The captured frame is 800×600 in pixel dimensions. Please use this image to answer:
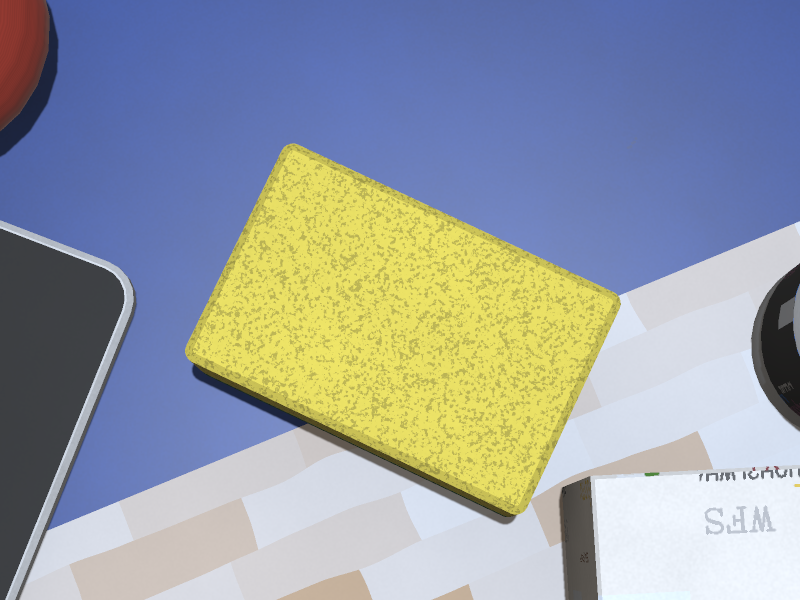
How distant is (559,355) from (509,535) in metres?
0.059

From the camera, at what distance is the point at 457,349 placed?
471 mm

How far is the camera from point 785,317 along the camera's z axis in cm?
46.5

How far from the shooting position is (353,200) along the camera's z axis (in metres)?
0.475

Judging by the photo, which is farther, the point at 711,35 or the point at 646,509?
the point at 711,35

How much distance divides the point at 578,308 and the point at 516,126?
0.067m

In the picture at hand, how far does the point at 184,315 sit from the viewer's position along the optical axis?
51.4 cm

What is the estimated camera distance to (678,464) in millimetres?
508

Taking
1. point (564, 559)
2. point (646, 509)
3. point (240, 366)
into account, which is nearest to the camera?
point (646, 509)

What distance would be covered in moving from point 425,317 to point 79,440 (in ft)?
0.312

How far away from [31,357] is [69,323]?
0.041ft

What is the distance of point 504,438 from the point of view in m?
0.469

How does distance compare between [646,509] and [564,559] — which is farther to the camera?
[564,559]

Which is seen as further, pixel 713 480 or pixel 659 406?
pixel 659 406

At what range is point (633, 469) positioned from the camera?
0.508 m

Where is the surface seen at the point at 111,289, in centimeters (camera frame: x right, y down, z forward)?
(-7.1, -0.3, 50.6)

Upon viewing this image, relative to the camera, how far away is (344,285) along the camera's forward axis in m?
0.473

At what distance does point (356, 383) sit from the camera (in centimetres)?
47.0

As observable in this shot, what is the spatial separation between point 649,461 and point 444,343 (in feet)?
0.231

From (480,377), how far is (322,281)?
0.043 meters

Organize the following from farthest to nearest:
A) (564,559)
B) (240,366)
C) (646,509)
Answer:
(564,559) > (240,366) > (646,509)

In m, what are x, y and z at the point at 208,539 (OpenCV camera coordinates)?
(-0.047, 0.059, 0.507)

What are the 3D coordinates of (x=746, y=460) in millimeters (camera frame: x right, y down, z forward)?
(86, 40, 509)
